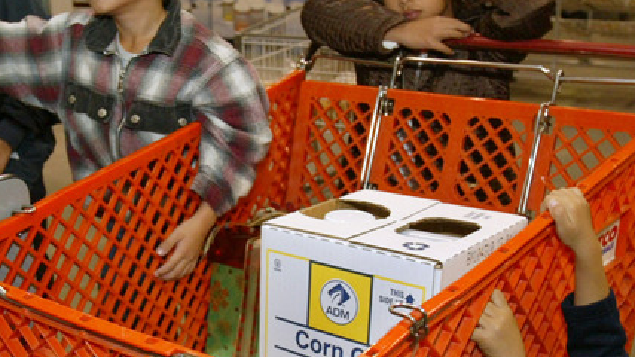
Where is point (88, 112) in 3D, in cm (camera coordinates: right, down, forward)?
(-54, -15, 199)

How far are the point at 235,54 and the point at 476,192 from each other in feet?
2.65

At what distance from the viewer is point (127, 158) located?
1781mm

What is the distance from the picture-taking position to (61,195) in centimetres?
159

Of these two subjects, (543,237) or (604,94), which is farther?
(604,94)

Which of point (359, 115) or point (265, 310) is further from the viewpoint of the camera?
point (359, 115)

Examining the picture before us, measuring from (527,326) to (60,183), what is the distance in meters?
4.07

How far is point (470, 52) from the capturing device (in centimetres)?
246

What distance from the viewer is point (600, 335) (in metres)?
1.52

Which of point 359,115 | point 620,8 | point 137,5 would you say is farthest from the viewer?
point 620,8

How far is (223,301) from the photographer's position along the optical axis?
86.2 inches

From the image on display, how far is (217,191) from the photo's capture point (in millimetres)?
1889

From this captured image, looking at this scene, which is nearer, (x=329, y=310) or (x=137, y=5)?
(x=329, y=310)

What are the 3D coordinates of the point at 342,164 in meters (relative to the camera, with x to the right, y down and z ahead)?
(0.08, -0.04, 2.61)

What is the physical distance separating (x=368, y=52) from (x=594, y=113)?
0.63 metres

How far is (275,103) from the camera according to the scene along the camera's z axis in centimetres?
238

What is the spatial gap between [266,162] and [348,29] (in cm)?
43

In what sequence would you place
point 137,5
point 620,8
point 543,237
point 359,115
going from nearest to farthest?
point 543,237
point 137,5
point 359,115
point 620,8

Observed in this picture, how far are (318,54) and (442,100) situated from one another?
17.9 inches

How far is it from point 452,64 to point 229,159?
26.5 inches

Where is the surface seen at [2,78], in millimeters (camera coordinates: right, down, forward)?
(-767, -244, 2067)

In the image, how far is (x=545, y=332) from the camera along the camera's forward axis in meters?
1.47

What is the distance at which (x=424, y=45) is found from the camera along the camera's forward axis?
7.26ft
